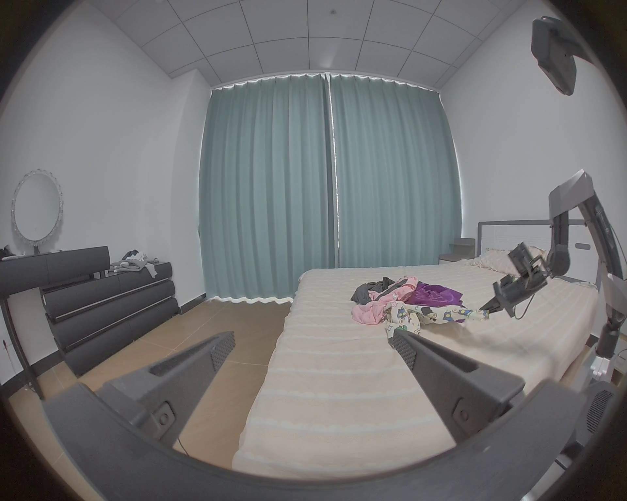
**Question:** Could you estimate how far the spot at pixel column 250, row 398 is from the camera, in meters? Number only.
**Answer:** 0.62

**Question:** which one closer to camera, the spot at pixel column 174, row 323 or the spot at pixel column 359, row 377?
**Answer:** spot at pixel column 359, row 377

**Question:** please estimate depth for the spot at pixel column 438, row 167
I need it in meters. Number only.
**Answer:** 1.69

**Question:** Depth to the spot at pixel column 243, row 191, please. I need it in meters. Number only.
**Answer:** 1.75

